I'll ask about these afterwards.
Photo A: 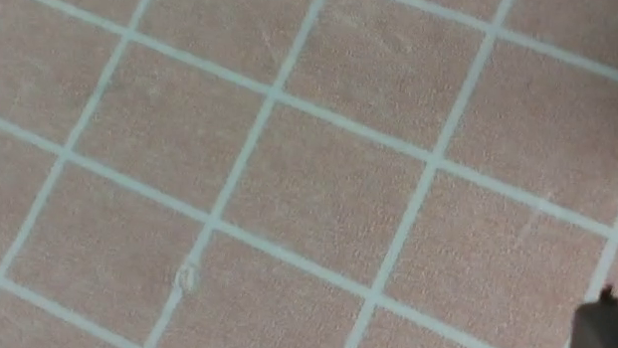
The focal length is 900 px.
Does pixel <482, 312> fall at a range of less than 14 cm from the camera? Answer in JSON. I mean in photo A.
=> {"value": false}
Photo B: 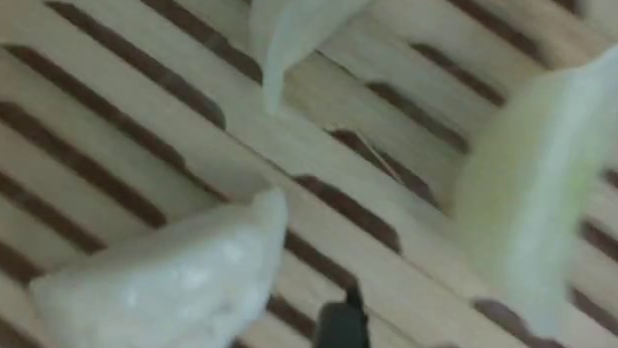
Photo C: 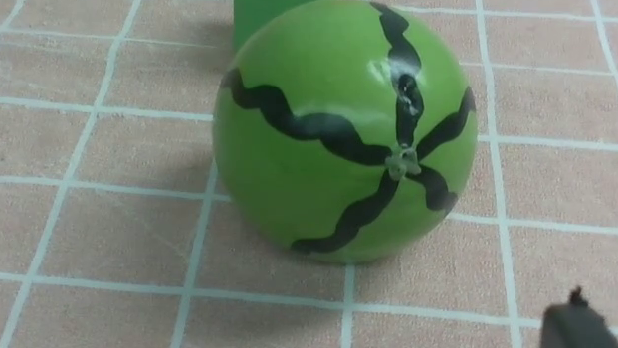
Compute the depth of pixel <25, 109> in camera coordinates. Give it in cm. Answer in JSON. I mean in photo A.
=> {"value_cm": 27.0}
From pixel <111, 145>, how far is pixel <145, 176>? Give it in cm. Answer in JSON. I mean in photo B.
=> {"value_cm": 1.1}
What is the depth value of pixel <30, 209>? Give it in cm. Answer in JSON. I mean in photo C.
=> {"value_cm": 29.8}
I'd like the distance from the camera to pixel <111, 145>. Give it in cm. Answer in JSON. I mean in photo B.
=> {"value_cm": 21.4}
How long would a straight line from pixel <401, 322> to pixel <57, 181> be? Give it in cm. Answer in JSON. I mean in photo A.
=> {"value_cm": 10.7}
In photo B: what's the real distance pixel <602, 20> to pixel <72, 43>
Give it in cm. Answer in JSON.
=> {"value_cm": 13.1}
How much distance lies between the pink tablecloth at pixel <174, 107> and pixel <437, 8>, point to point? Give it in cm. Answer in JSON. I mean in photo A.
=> {"value_cm": 8.1}
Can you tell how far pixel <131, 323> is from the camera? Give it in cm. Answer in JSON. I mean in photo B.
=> {"value_cm": 19.9}
